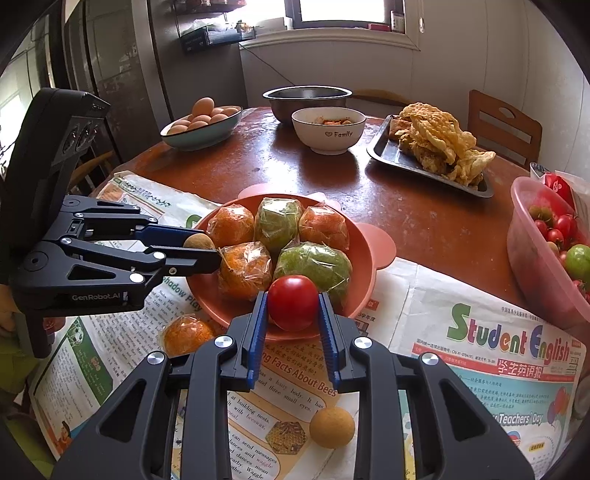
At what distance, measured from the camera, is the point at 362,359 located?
0.236 ft

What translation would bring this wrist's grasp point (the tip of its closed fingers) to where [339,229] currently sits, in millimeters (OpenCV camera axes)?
(33, -47, 34)

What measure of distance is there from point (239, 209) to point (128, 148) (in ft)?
3.519

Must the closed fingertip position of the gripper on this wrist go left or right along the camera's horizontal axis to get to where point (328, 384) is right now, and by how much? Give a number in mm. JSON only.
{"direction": "right", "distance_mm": 22}

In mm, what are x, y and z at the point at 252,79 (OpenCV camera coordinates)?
(-221, -892, 983)

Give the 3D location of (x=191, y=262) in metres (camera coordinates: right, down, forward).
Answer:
(-0.065, 0.012, 0.136)

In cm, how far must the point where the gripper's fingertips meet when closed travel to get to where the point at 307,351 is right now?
3.9

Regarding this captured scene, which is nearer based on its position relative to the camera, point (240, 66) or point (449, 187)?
point (449, 187)

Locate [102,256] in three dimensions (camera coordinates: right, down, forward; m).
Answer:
(-0.103, 0.007, 0.090)

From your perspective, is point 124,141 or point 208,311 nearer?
point 208,311

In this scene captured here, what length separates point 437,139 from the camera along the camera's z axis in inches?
9.45

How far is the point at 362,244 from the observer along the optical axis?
0.557ft

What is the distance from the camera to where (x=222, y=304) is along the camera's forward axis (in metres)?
0.156

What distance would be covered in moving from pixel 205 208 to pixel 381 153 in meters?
0.279

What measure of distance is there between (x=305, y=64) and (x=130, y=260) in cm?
119.6

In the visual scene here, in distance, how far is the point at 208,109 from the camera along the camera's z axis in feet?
1.335

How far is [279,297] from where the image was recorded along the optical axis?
0.372ft

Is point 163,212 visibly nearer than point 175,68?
Yes

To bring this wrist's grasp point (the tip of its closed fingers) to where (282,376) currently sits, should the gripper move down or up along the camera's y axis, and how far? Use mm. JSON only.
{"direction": "down", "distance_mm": 50}

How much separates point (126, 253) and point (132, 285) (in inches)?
1.12

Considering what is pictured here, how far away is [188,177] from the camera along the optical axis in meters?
0.319

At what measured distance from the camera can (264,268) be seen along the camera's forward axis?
0.506 feet

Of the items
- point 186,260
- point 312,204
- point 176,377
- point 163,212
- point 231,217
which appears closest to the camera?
point 176,377

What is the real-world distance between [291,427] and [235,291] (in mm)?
99

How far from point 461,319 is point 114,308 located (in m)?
0.229

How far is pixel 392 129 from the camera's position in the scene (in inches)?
14.31

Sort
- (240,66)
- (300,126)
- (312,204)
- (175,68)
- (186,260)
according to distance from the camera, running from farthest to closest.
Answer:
(240,66)
(175,68)
(300,126)
(312,204)
(186,260)
